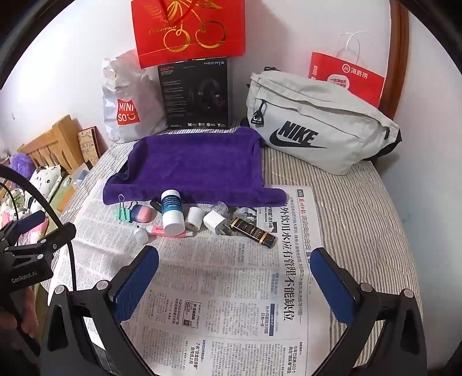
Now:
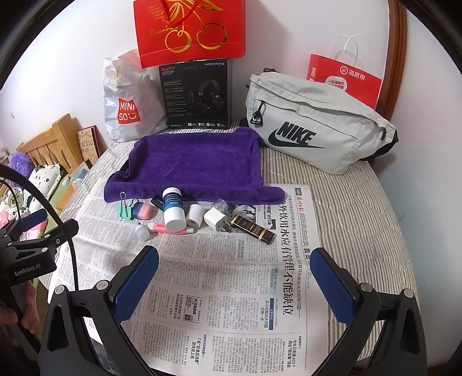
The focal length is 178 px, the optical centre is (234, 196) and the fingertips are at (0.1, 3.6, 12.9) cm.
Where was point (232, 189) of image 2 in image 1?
[232, 190]
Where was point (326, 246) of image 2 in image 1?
[329, 250]
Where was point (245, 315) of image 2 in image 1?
[245, 320]
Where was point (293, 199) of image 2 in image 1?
[295, 201]
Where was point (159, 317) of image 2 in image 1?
[158, 322]
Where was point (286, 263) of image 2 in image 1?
[287, 267]
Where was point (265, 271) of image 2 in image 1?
[266, 275]
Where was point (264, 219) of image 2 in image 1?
[265, 221]
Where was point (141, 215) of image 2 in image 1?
[140, 218]
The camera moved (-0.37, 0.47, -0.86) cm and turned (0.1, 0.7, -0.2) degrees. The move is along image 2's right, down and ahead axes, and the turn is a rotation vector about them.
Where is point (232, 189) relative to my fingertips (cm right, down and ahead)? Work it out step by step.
Same point in image 1: (232, 190)
Lens distortion: small
Without the rotation = (232, 190) rotated by (-0.1, -0.7, 0.2) degrees = (230, 190)
Parallax in x = 230 - 232 = -2 px, too small to triangulate
Depth: about 32.1 cm
Right of the camera: about -0.5 cm
Down from the camera: about -1.4 cm
Offset = (right, down, depth) - fingertips = (-0.5, -1.4, 32.1) - (0.1, 3.6, 12.9) = (-0.6, -5.0, 19.2) cm
Is that point where the fingertips would close? no
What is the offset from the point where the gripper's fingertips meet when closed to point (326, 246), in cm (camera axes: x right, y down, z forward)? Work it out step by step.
Same point in image 1: (329, 250)
Lens distortion: too large to triangulate
Depth: about 27.8 cm
Right of the camera: about 16.4 cm
Down from the camera: about 8.9 cm
Offset = (right, down, depth) - fingertips = (16.4, 8.9, 27.8) - (0.1, 3.6, 12.9) = (16.3, 5.3, 14.9) cm
Is that point where the fingertips would close? no
